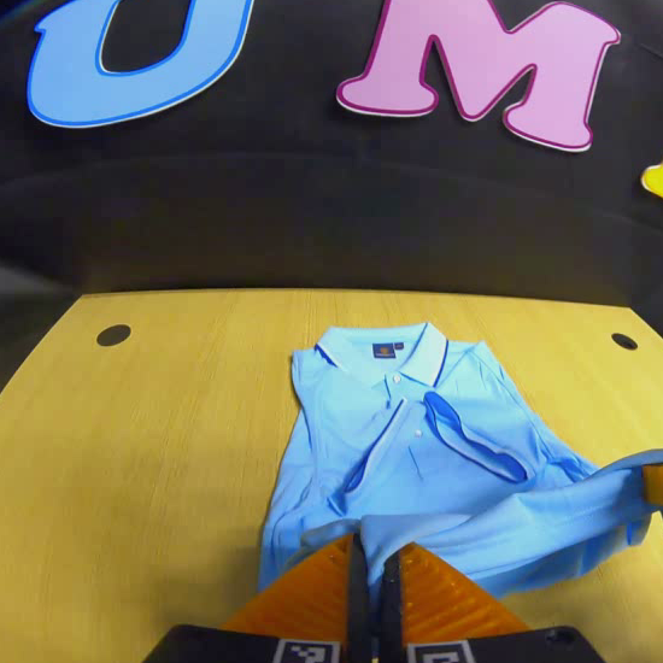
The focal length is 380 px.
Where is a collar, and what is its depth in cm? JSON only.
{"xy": [346, 341], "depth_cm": 45.8}
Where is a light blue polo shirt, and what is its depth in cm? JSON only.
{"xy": [426, 462], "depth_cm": 34.3}
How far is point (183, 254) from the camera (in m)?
0.485
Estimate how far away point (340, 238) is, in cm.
50.7
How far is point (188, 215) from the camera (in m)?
0.429
